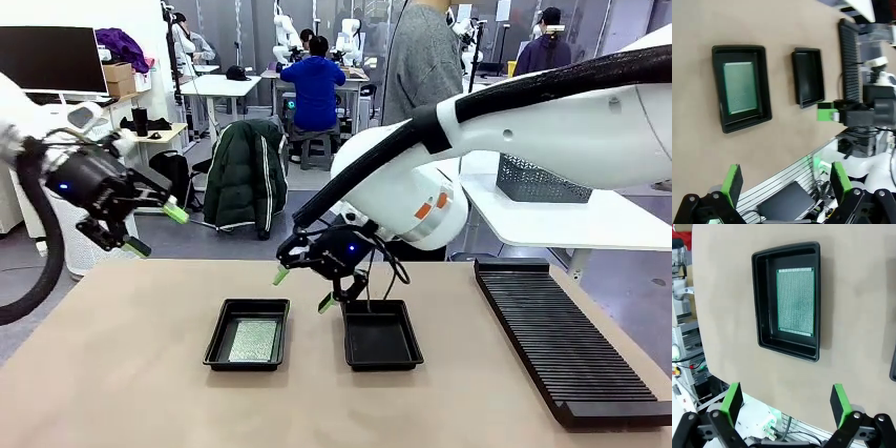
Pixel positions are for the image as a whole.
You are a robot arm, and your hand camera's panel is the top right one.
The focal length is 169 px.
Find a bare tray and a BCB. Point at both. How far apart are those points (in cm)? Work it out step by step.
Bare tray: pixel (807, 77), depth ~ 57.5 cm
BCB: pixel (739, 87), depth ~ 40.0 cm
Offset in the image plane ~ 20.2 cm
Depth offset = 57.5 - 40.0 = 17.5 cm
Distance = sqrt(offset in the image plane**2 + depth offset**2) = sqrt(20.2**2 + 17.5**2) = 26.7 cm
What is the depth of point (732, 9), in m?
0.363
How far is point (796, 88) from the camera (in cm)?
54.9
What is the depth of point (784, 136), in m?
0.557
